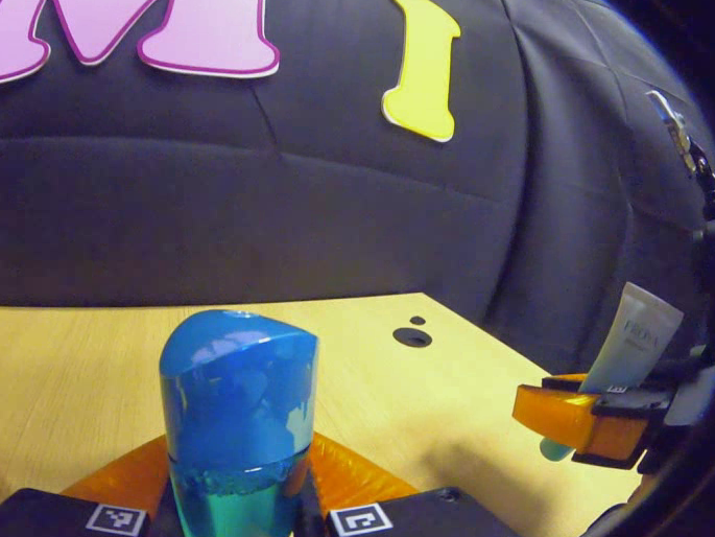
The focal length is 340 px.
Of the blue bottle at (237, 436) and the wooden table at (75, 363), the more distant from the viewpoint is the wooden table.
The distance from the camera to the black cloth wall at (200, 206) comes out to 323 mm.
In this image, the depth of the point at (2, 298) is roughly 248 mm.
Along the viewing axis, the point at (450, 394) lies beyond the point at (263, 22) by 97 mm.
